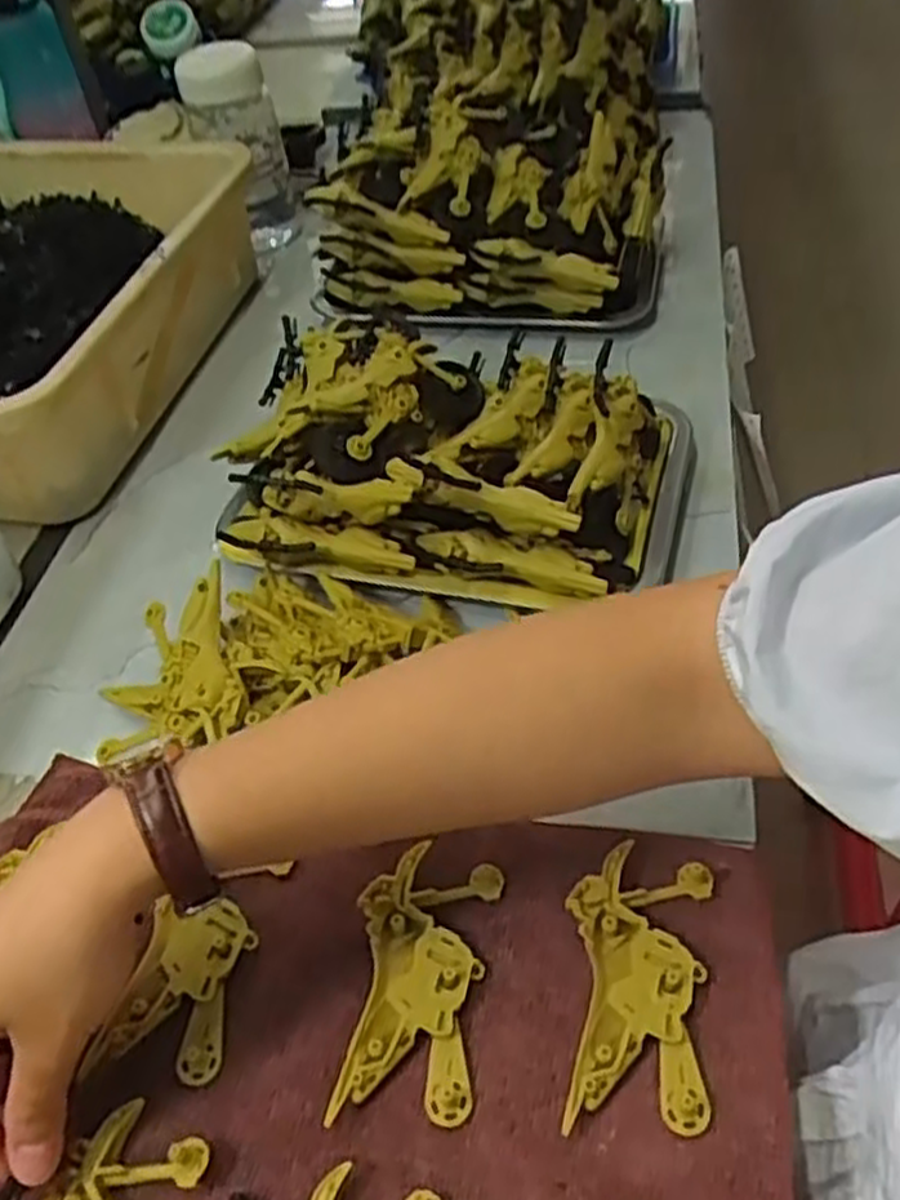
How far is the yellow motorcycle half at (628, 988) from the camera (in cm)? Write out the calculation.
Edges: (685, 863), (679, 1137)
True size ≈ 10.2 cm
Apparent size = √((685 − 679)² + (1137 − 863)²) = 274 px
Focal length ≈ 950 px
Depth = focal length × true size / apparent size = 950 × 10.2 / 274 = 35.4 cm
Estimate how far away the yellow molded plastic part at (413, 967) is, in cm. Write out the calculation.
Edges: (477, 866), (440, 1128)
True size ≈ 10.1 cm
Apparent size = √((477 − 440)² + (1128 − 866)²) = 265 px
Depth = focal length × true size / apparent size = 950 × 10.1 / 265 = 36.2 cm
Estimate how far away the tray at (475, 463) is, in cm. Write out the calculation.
Edges: (217, 452), (658, 502)
True size ≈ 24.8 cm
Apparent size = √((658 − 217)² + (502 − 452)²) = 444 px
Depth = focal length × true size / apparent size = 950 × 24.8 / 444 = 53.1 cm
